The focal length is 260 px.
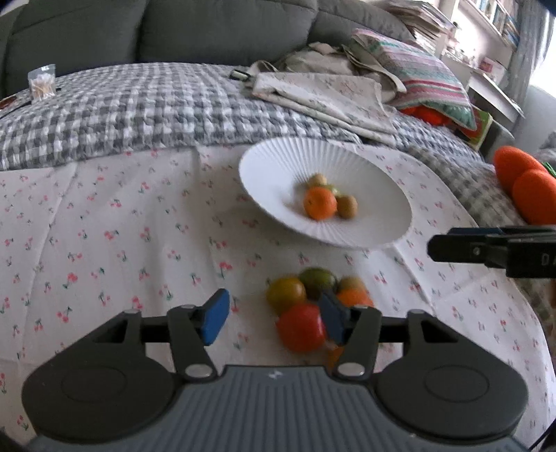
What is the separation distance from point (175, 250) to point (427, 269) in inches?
11.14

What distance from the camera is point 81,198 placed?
0.827 feet

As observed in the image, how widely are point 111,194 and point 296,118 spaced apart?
1.052 feet

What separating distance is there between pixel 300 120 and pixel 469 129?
632 millimetres

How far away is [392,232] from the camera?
260mm

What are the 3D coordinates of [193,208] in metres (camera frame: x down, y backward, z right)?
(-0.027, -0.271, -0.088)

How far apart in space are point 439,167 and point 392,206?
0.22 metres

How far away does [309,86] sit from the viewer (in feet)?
1.75

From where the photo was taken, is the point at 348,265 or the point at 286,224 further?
the point at 348,265

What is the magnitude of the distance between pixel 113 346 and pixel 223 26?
89.1 cm

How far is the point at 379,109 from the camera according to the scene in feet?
1.67

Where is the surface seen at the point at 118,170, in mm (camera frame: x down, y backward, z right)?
(-85, -296, -211)

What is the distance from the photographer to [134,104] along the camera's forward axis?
0.33m

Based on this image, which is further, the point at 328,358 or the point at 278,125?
the point at 278,125

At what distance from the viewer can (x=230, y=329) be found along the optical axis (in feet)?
0.62

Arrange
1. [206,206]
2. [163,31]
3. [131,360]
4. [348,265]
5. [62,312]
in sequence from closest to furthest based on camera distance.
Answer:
[131,360] < [62,312] < [348,265] < [206,206] < [163,31]

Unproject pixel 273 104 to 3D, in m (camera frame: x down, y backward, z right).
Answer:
(-0.228, -0.420, -0.002)

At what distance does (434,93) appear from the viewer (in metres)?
0.52

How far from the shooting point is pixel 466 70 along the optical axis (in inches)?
35.75

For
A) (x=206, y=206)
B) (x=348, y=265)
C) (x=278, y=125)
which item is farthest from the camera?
(x=278, y=125)

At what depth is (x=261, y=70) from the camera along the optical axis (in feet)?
2.06

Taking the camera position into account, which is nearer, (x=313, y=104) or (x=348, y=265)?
(x=348, y=265)

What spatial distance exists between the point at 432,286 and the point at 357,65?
64.4 cm
